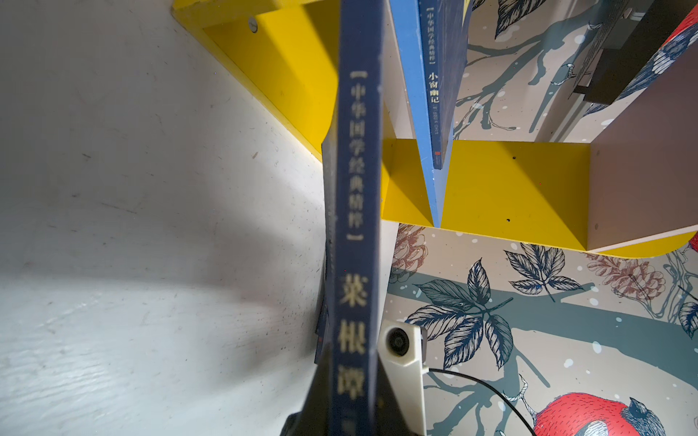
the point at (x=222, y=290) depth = 20 cm
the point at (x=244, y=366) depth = 24 cm
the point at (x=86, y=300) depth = 13 cm
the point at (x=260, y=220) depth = 23 cm
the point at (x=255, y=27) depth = 19 cm
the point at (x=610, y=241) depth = 38 cm
